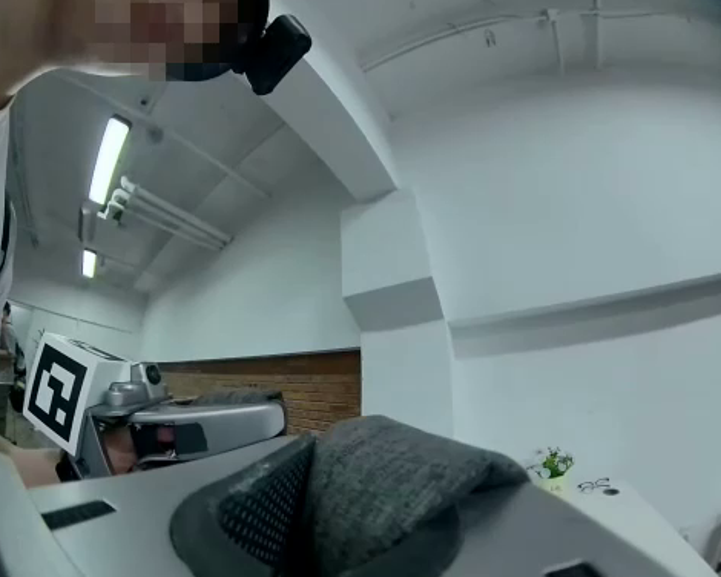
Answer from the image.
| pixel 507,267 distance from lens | 1.01 meters |
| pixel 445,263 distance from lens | 1.16 meters |
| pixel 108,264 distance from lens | 2.55 meters |
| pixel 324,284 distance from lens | 1.55 meters |
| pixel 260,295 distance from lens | 1.85 meters |
